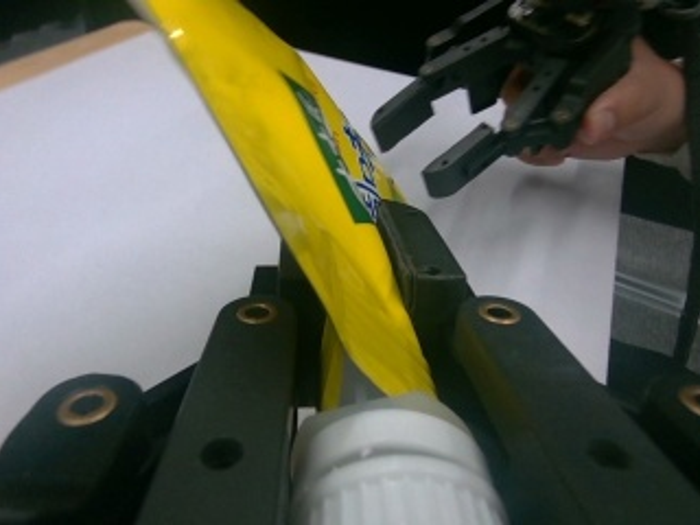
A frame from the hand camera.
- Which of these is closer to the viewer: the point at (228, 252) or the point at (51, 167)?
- The point at (228, 252), it seems.
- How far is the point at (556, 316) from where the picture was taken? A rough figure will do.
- That's 0.27 m.
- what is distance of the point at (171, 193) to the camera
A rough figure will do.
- About 0.32 m from the camera.
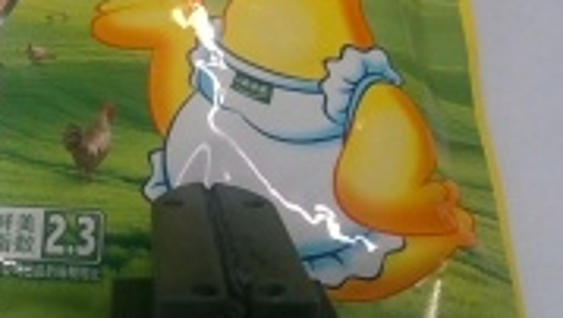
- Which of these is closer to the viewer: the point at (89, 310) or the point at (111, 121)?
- The point at (89, 310), it seems.
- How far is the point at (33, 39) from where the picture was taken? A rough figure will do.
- That's 0.12 m.
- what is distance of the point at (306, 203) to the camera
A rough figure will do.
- About 0.10 m from the camera.
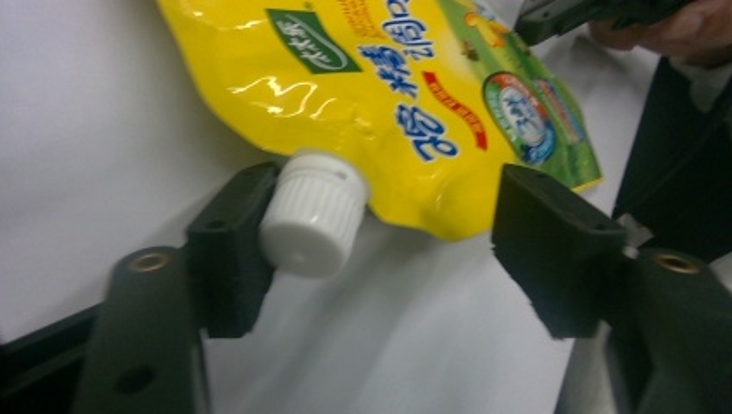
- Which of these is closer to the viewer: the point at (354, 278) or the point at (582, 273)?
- The point at (582, 273), it seems.
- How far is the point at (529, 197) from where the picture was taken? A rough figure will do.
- That's 0.09 m.
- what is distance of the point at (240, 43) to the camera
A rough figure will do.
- About 0.10 m from the camera.
